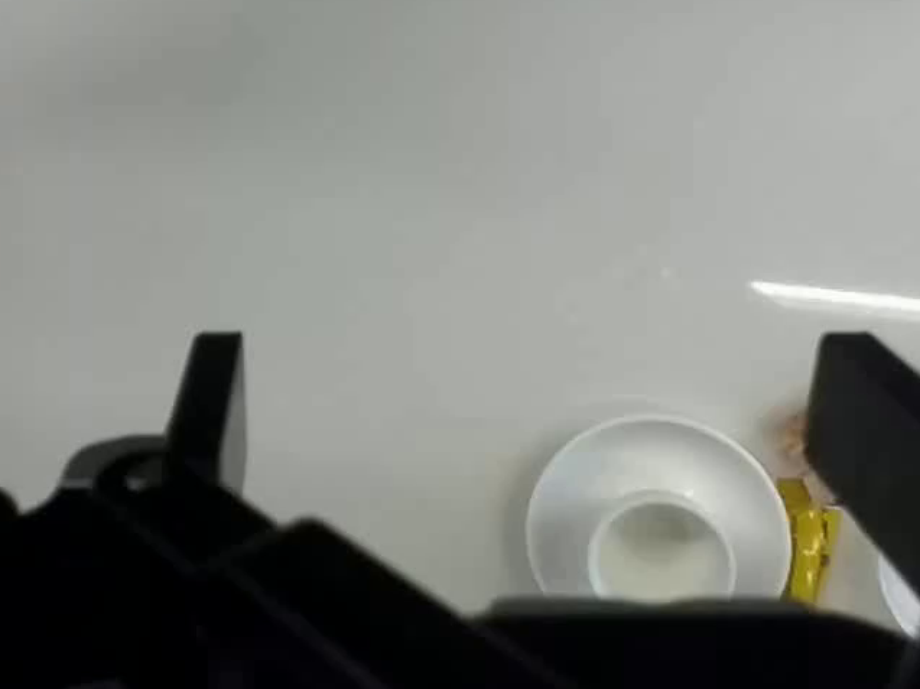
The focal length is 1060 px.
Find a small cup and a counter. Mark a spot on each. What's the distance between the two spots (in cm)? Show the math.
Small cup: pixel (663, 549), depth ≈ 51.4 cm
Counter: pixel (324, 146), depth ≈ 54.4 cm
Offset across the image ≈ 25.8 cm
Depth offset = 54.4 − 51.4 = 3.0 cm
Total distance = √(offset across the image² + depth offset²) = √(25.8² + 3.0²) = 26.0 cm
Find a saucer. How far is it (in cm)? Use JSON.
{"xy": [600, 471], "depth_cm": 50.9}
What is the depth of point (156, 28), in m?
0.56
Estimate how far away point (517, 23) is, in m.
0.52
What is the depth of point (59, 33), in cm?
57.7
